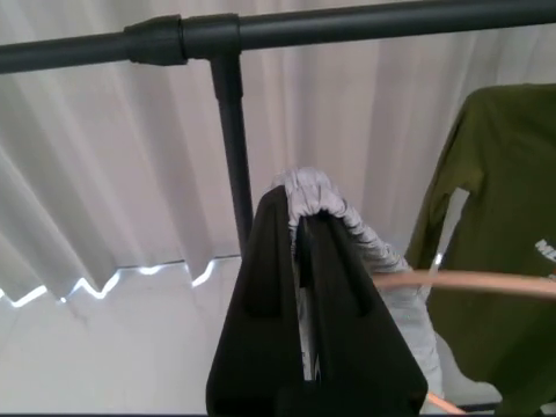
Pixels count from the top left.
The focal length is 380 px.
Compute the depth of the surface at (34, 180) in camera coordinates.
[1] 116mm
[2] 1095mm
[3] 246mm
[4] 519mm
[2]
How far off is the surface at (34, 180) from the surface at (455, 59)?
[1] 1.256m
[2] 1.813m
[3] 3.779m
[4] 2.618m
[1]
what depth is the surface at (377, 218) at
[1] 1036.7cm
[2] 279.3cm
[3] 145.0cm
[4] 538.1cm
[3]
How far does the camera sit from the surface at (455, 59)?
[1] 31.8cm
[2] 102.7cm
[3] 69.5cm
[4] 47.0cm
[2]
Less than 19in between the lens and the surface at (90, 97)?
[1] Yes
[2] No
[2]
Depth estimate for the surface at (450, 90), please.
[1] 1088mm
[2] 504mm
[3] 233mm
[1]
